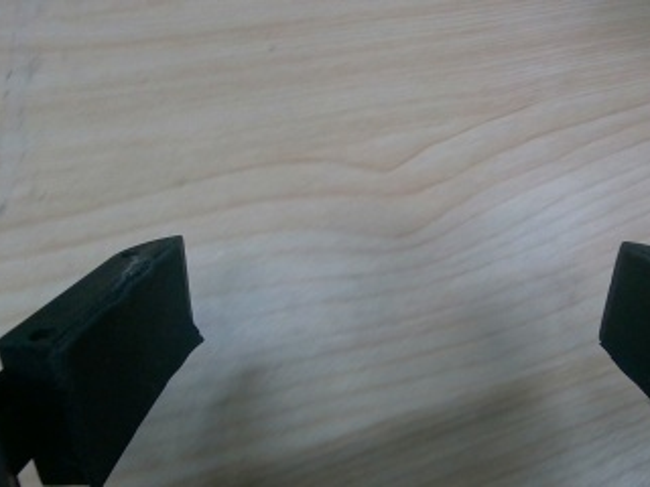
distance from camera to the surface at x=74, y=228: 14 centimetres.
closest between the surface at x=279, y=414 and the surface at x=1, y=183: The surface at x=279, y=414.
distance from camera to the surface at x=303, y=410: 11 centimetres.
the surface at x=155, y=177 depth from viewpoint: 15 centimetres.
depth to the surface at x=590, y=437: 10 centimetres.
